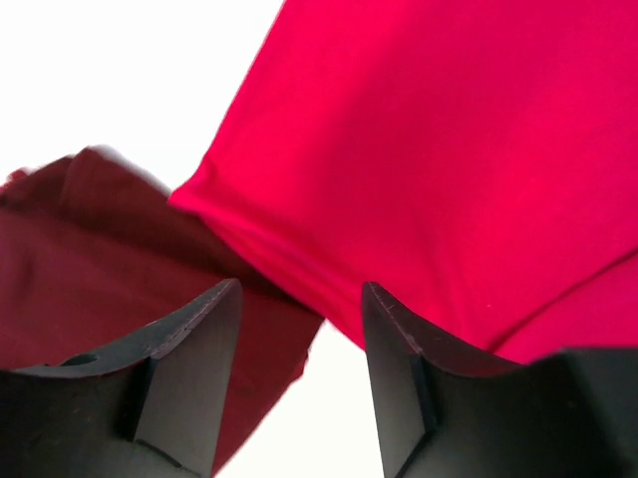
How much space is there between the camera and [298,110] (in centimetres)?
23.3

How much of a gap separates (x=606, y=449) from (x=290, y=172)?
22.1 centimetres

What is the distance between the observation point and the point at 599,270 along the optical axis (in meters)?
0.235

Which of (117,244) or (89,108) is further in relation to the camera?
(89,108)

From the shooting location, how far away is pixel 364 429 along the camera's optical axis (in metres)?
0.292

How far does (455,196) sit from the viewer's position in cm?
23.5

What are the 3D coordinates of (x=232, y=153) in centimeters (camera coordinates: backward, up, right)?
(-24.2, 5.7, -5.1)

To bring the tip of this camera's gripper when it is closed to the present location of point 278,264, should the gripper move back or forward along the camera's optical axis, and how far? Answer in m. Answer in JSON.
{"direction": "forward", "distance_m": 0.104}

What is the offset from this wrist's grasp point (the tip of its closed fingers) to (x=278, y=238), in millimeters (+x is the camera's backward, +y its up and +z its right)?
(-94, 21, -17)

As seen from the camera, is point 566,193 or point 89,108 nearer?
point 566,193

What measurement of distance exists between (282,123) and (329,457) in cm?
25.2

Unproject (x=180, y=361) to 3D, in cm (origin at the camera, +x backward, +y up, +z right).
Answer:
(-8.7, -2.6, -3.0)

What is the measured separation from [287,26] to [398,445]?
218mm

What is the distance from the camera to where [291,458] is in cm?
30.9

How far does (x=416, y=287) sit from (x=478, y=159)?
8.6 centimetres

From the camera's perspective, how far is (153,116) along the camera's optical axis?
24.6cm

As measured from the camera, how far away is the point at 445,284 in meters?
0.247

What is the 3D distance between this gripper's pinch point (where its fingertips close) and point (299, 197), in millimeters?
105

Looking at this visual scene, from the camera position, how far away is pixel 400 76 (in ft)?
0.728

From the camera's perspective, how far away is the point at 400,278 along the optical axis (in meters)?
0.250

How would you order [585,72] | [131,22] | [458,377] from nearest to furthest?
1. [458,377]
2. [585,72]
3. [131,22]

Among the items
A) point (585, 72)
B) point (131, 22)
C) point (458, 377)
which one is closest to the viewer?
point (458, 377)

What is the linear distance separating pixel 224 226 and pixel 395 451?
0.183m

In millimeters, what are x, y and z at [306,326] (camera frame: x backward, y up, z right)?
(-244, -51, -6)

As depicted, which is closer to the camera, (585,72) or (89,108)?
(585,72)

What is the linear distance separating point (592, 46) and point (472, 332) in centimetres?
17.5

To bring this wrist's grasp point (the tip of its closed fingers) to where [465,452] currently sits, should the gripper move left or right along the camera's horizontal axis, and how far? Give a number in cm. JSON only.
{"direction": "right", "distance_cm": 2.9}
